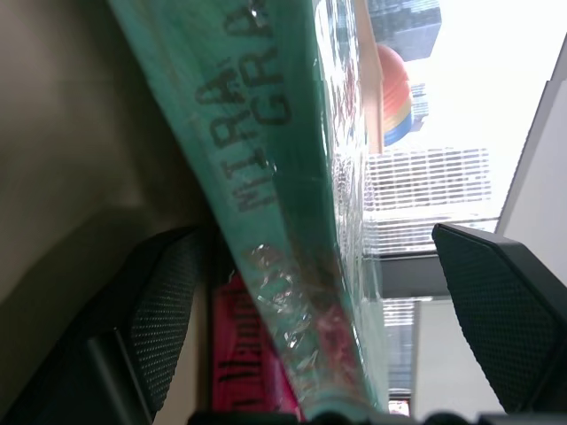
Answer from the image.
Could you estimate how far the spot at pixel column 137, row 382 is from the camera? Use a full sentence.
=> The photo places the spot at pixel column 137, row 382 at a depth of 0.065 m.
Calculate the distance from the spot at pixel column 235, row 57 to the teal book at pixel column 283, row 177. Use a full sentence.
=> distance from the spot at pixel column 235, row 57 to the teal book at pixel column 283, row 177 is roughly 0.026 m
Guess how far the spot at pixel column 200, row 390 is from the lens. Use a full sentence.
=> The distance between the lens and the spot at pixel column 200, row 390 is 0.119 m.
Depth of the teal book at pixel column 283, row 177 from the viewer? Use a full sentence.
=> From where the picture was taken, the teal book at pixel column 283, row 177 is about 0.076 m away.
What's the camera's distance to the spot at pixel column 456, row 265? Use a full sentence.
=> The spot at pixel column 456, row 265 sits 0.096 m from the camera.
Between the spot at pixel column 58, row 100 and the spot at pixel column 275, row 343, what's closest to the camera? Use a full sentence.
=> Out of the spot at pixel column 58, row 100 and the spot at pixel column 275, row 343, closest to the camera is the spot at pixel column 58, row 100.
